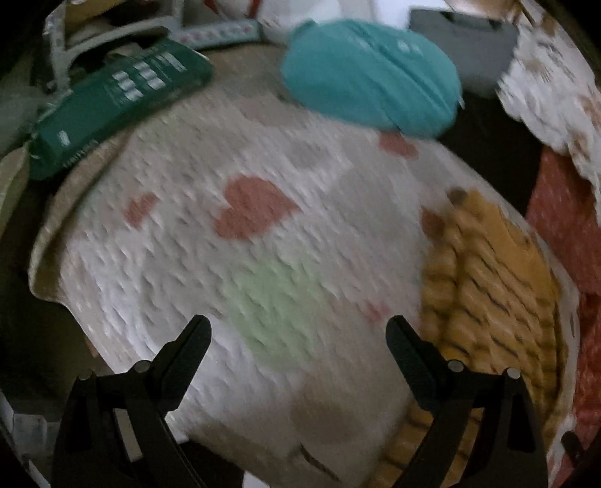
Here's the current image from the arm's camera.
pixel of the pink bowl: pink bowl not visible
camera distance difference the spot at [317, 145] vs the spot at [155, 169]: 8.5 centimetres
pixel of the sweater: [492, 292]
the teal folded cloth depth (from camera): 30.1 centimetres
